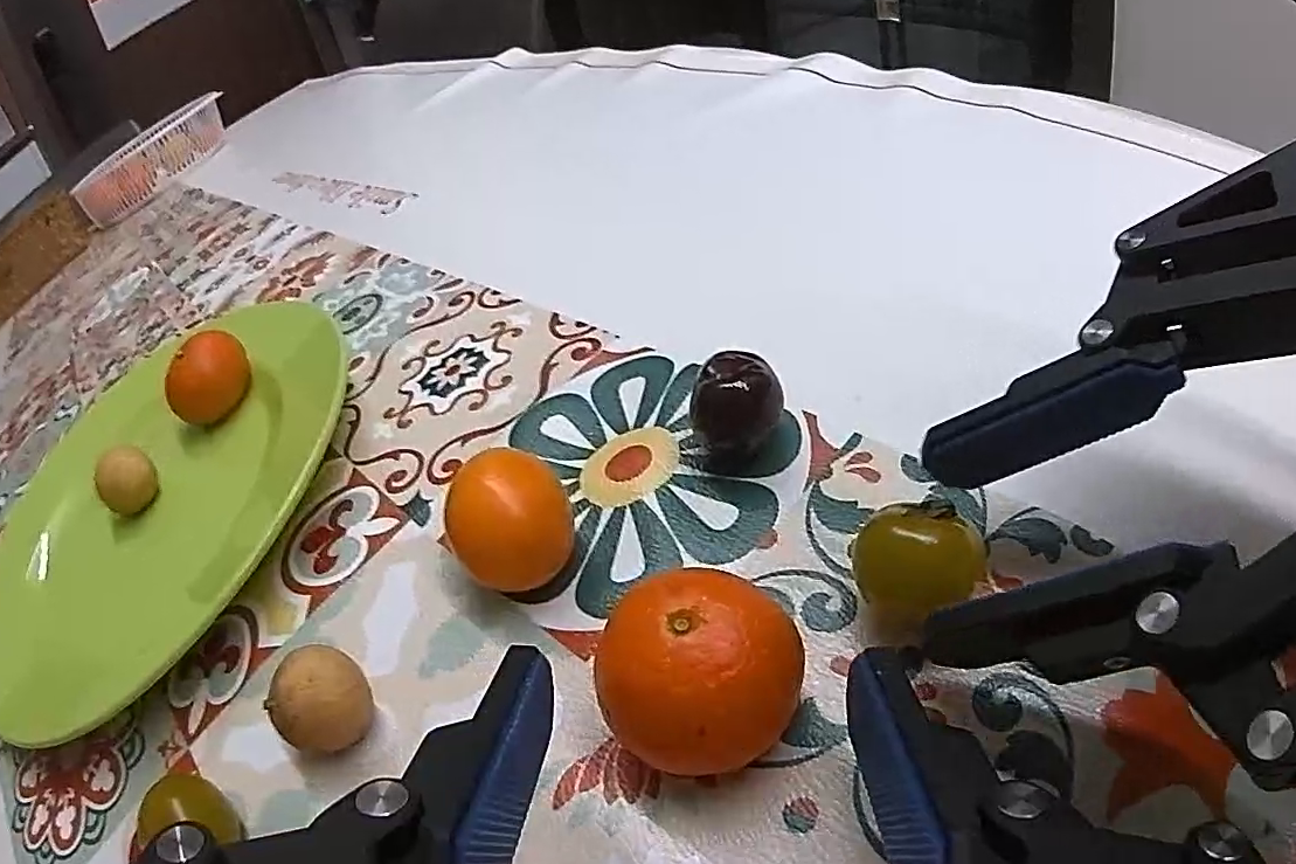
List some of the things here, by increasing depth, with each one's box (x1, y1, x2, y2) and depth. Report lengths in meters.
small orange fruit: [592, 568, 805, 776], 0.121 m
green cherry tomato: [134, 772, 242, 851], 0.125 m
small orange fruit: [444, 447, 575, 594], 0.162 m
small orange fruit: [165, 329, 252, 427], 0.239 m
white plastic basket: [72, 92, 224, 228], 0.672 m

